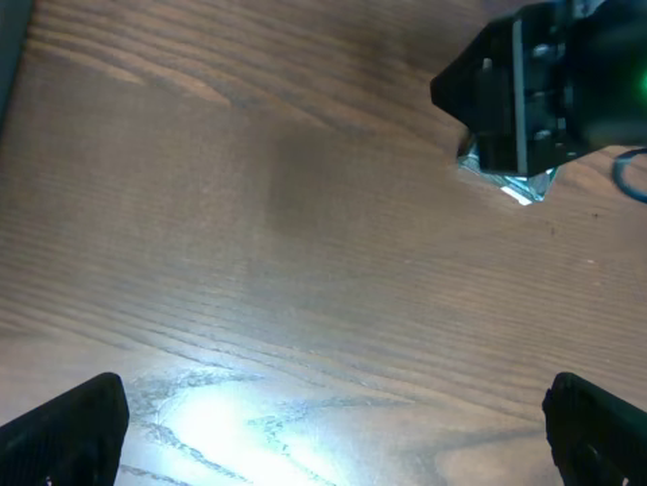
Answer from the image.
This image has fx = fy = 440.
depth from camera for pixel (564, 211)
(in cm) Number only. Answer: 33.1
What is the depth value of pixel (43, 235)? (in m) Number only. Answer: 0.297
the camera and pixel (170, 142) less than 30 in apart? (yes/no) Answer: Yes
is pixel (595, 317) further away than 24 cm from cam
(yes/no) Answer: Yes
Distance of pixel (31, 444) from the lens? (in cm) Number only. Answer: 7.0
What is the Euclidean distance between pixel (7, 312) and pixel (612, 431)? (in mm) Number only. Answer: 340
